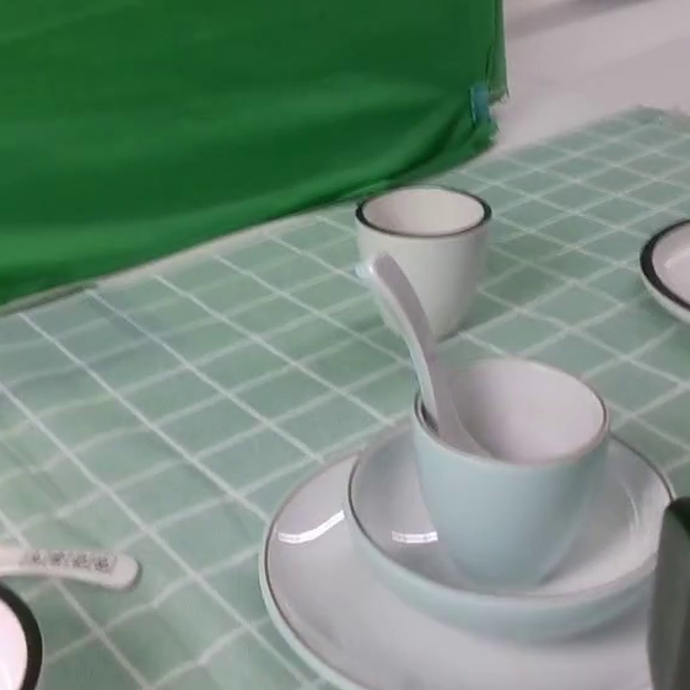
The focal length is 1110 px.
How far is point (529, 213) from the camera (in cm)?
81.3
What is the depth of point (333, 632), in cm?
42.3
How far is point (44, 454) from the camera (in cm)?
55.5
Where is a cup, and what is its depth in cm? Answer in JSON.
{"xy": [503, 495], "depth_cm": 40.0}
